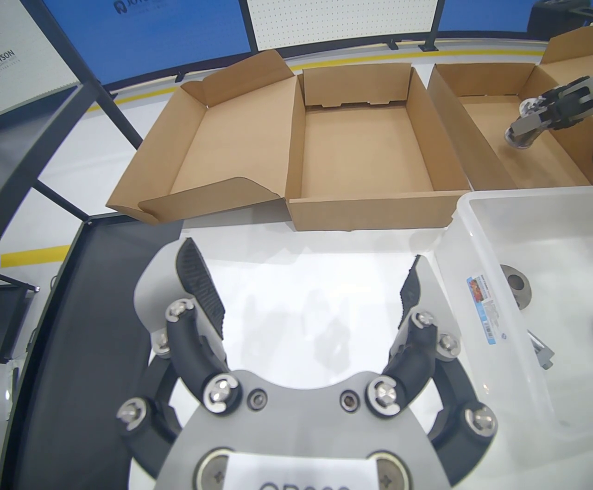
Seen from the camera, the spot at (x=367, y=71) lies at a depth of 38 cm.
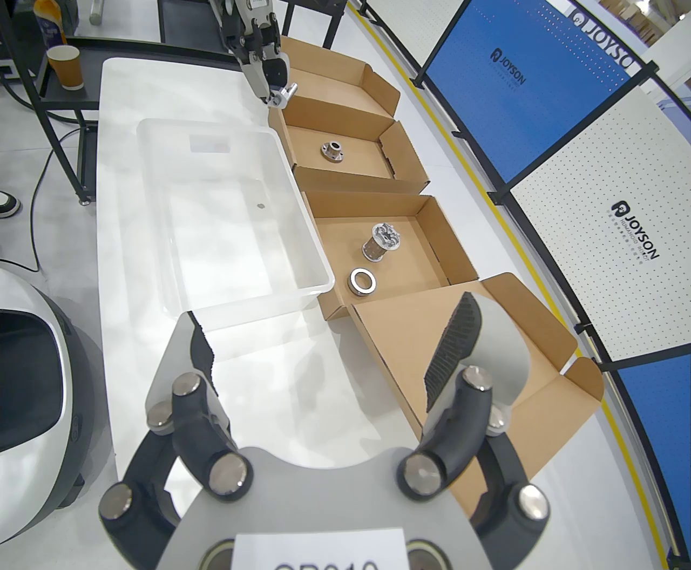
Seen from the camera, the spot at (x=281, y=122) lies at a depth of 47 cm.
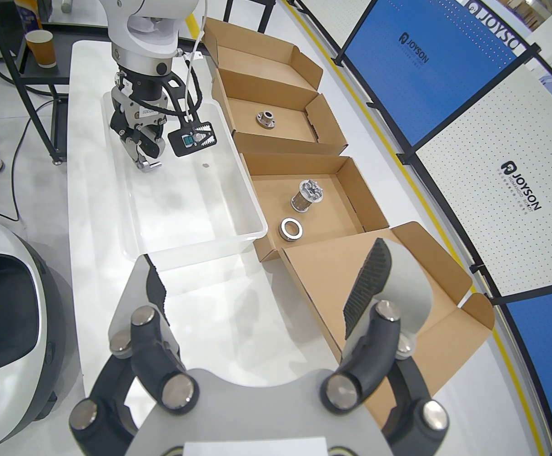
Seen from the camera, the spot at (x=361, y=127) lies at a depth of 205 cm.
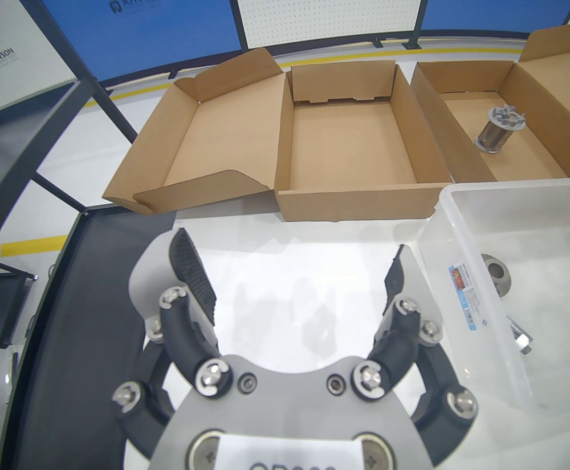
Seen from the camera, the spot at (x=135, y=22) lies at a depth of 147 cm.
